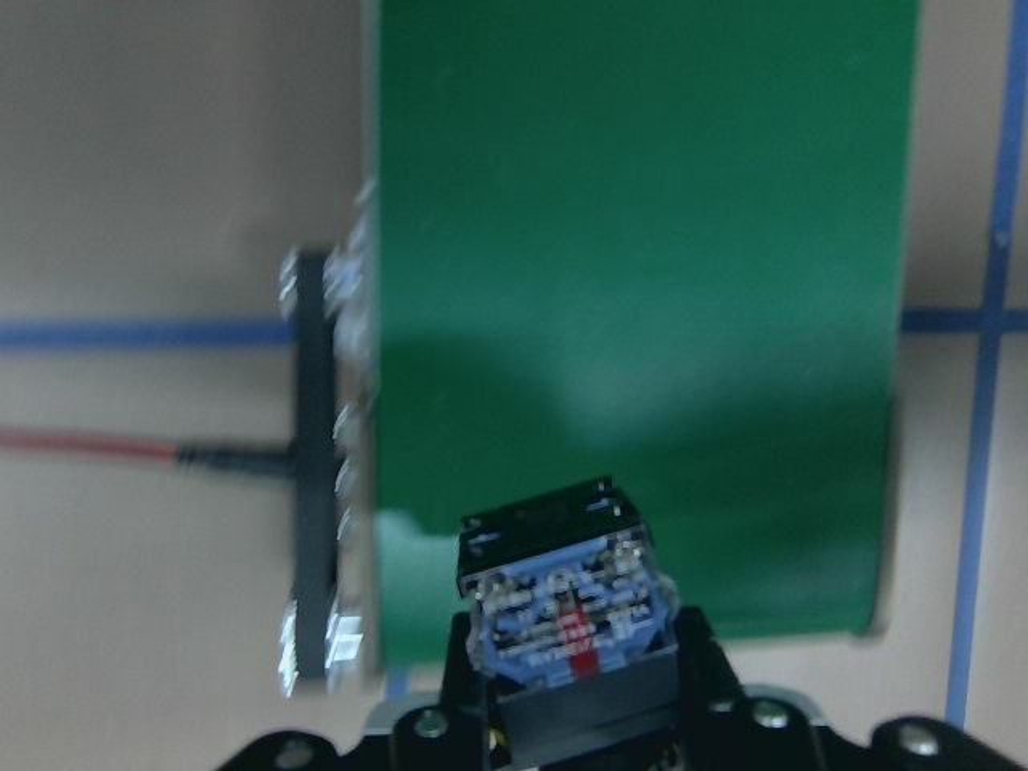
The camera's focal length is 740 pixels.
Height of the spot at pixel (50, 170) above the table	0.00m.
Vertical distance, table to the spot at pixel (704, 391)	0.07m.
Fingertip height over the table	0.12m.
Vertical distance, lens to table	0.27m.
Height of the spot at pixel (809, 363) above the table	0.07m.
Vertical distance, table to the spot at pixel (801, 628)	0.07m.
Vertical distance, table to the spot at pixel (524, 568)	0.14m.
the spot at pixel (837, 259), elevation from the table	0.07m.
